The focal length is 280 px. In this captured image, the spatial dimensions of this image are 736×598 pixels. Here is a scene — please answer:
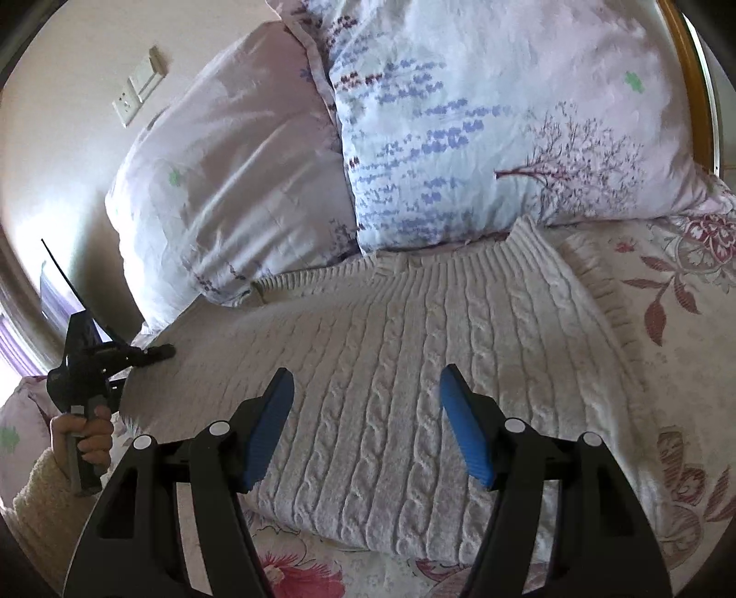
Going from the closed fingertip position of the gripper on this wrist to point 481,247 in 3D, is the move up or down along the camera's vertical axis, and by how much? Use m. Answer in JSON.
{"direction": "up", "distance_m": 0.081}

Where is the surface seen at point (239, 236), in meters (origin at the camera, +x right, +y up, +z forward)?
(-0.153, 0.075, 0.311)

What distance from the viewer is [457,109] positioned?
185 millimetres

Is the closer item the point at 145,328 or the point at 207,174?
the point at 207,174

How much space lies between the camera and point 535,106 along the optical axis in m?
0.15

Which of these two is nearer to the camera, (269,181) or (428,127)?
(428,127)

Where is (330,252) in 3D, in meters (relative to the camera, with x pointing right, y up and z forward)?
(-0.043, 0.053, 0.322)

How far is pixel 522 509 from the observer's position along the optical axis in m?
0.04

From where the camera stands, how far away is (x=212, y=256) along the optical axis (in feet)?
1.07

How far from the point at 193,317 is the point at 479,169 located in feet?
1.22

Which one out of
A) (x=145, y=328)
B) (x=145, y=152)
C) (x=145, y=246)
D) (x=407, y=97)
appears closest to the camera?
(x=407, y=97)

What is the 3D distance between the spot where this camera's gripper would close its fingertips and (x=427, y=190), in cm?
16.9

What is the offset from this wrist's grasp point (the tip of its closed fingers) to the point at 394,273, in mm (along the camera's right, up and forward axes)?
(24, 59, 130)

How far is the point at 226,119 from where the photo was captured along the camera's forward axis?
0.25m

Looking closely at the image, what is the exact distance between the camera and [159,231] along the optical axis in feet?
1.01

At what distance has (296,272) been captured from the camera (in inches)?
13.21

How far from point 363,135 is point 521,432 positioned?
261 millimetres

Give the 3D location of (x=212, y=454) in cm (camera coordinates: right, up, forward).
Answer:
(-4.2, -4.3, 6.1)

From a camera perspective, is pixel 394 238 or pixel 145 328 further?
pixel 145 328

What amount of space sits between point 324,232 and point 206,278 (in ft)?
0.61

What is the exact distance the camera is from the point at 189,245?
1.028ft

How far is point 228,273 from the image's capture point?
0.34 m

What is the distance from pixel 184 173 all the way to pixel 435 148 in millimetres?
290

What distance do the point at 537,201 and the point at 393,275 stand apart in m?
0.15

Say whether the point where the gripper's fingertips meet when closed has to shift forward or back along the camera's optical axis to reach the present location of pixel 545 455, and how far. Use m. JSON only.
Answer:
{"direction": "back", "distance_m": 0.070}

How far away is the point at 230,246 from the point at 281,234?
2.88 inches

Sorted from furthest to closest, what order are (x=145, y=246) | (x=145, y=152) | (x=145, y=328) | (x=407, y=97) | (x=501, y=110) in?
(x=145, y=328) > (x=145, y=246) > (x=145, y=152) > (x=407, y=97) > (x=501, y=110)
